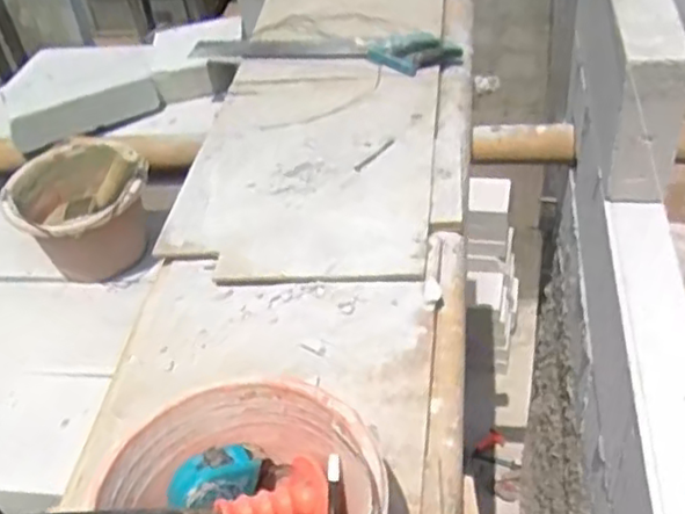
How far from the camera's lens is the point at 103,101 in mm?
1647

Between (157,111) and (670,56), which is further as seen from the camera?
(157,111)

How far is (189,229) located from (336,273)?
25.3 cm

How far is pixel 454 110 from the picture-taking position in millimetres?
1315

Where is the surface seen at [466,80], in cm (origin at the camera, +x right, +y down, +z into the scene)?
(22.6, -32.1, 138.9)

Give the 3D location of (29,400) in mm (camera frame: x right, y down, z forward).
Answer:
(-472, 217, 1172)

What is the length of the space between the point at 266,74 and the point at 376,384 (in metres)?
0.81

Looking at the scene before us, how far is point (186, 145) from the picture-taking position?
150.4 cm

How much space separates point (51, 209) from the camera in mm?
1399

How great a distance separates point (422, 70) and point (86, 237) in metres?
0.66

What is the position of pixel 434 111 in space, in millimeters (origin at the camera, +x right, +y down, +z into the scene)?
(157, -247, 1303)

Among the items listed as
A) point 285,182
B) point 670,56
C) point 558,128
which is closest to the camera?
point 670,56

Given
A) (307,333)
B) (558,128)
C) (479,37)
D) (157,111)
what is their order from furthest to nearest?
1. (479,37)
2. (157,111)
3. (558,128)
4. (307,333)

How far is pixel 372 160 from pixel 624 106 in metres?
0.41

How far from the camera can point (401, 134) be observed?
124.8cm

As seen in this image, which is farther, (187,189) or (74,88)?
(74,88)

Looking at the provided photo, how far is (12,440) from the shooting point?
112.9 centimetres

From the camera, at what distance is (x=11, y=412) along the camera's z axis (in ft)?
3.83

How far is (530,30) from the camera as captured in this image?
273.3 centimetres

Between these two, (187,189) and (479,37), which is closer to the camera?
(187,189)

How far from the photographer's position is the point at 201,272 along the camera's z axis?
3.518ft

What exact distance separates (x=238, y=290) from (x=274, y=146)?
1.037ft

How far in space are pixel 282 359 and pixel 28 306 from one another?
0.62 m
